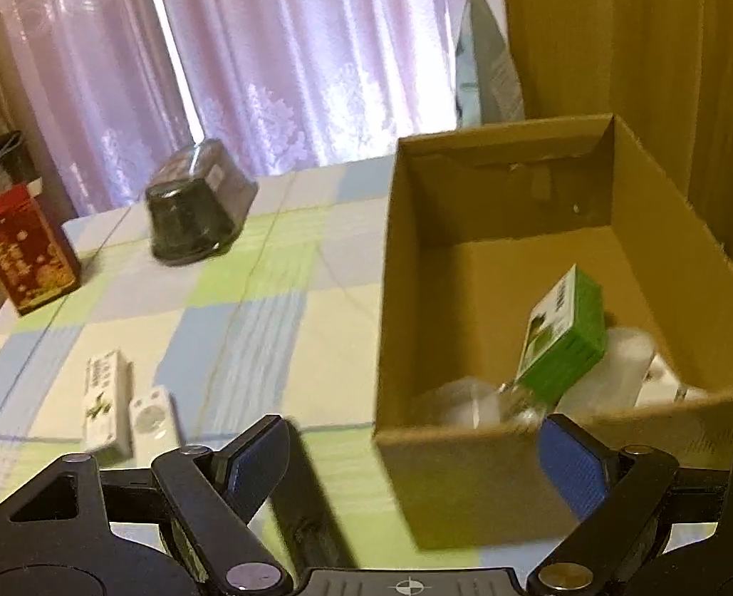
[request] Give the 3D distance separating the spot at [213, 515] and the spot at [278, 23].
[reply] 156.4 centimetres
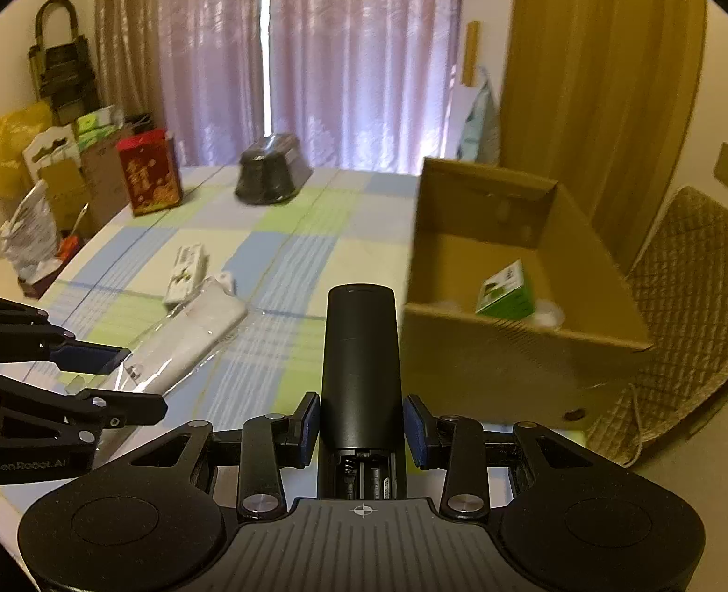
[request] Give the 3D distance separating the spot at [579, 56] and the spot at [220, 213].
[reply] 78.2 centimetres
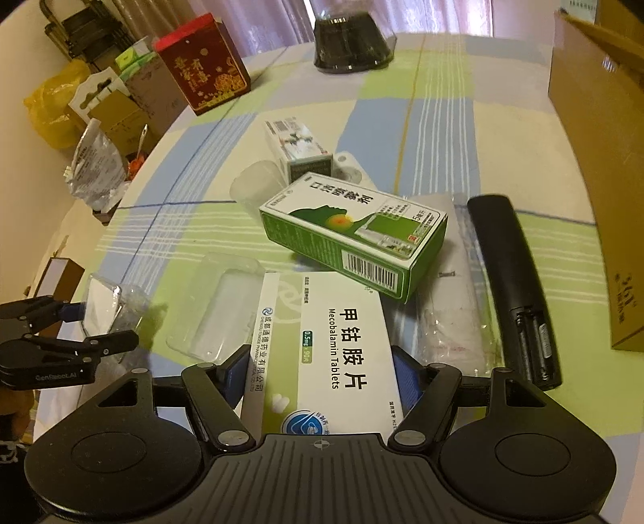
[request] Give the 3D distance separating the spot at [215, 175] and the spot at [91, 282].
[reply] 19.0 centimetres
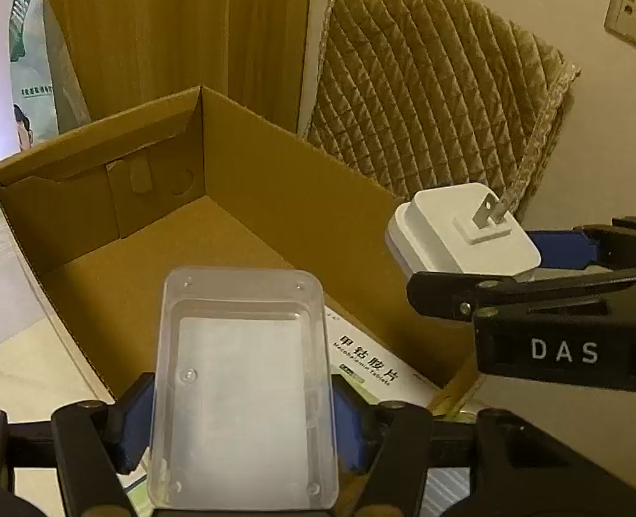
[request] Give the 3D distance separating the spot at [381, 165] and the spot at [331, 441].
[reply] 69.4 centimetres
